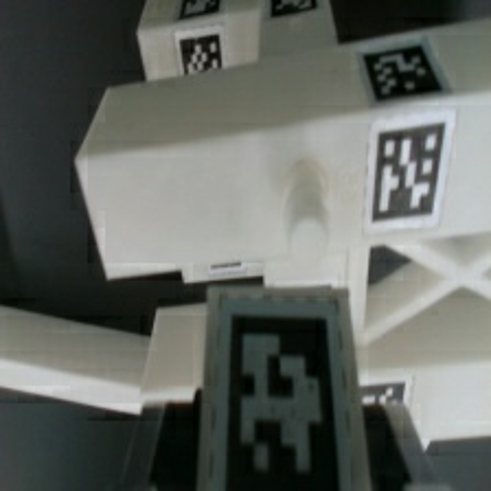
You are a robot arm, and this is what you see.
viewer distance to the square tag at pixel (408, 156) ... 10.8 cm
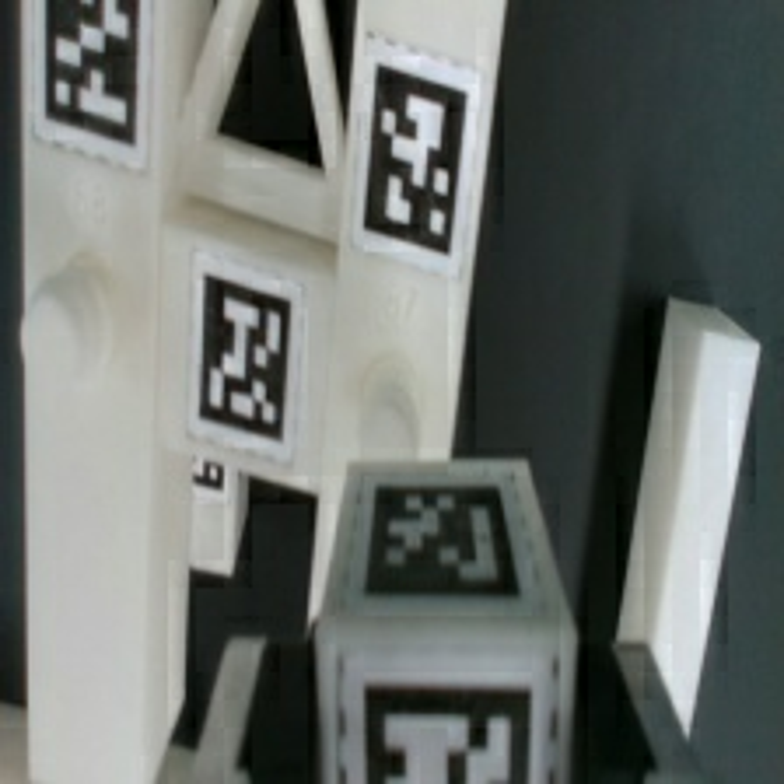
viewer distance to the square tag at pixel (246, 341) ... 13.0 cm
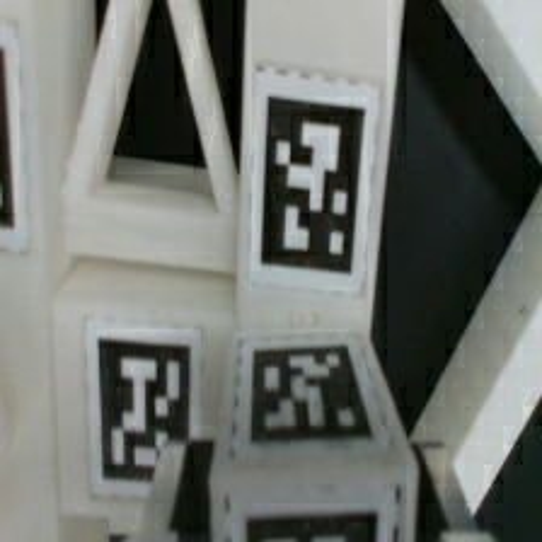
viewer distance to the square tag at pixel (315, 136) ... 7.3 cm
